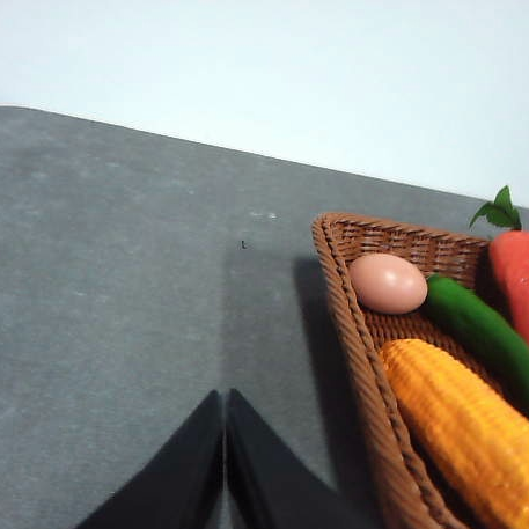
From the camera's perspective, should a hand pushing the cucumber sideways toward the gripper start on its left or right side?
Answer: Right.
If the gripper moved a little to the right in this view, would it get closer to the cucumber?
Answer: Yes.
